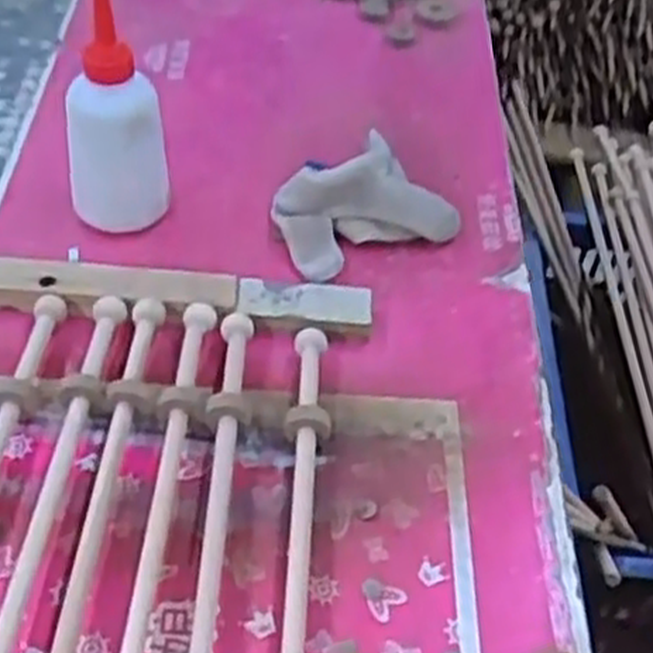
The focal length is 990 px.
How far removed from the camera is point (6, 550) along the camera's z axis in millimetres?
482

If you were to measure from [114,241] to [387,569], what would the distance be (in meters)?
0.284

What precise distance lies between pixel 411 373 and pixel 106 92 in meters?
0.245

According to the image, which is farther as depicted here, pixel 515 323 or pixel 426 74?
pixel 426 74

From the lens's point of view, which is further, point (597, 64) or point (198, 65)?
point (597, 64)

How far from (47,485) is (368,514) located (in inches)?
6.48

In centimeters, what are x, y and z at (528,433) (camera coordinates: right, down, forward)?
(11.5, 6.1, 56.0)

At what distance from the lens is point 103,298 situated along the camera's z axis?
0.579 metres

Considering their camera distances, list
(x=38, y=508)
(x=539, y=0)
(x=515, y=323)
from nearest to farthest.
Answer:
1. (x=38, y=508)
2. (x=515, y=323)
3. (x=539, y=0)

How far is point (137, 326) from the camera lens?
570mm

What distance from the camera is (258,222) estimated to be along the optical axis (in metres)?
0.663

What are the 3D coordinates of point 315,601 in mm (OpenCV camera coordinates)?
(-5, 134, 479)

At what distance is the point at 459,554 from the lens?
19.67 inches

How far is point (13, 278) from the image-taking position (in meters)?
0.593

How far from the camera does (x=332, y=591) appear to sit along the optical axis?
482 mm

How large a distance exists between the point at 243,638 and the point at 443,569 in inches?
4.15

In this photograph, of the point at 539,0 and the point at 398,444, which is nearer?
the point at 398,444

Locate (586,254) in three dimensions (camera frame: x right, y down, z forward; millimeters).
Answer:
(287, -80, 1095)

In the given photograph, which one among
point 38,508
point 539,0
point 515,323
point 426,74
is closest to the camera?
point 38,508

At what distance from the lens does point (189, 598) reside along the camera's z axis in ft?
1.560

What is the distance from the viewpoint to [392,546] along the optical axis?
1.636 ft

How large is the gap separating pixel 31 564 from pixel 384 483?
0.600 feet

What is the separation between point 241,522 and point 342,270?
194 mm
